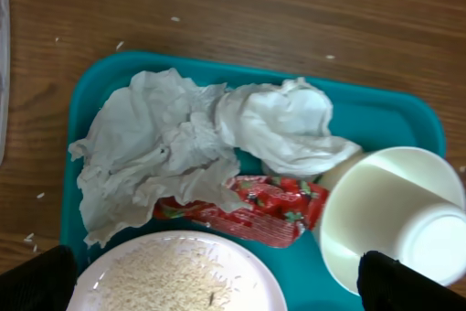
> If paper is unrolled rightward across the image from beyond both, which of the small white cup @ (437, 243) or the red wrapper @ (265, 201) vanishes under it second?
The small white cup
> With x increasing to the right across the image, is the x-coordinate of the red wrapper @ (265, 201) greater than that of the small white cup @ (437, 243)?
No
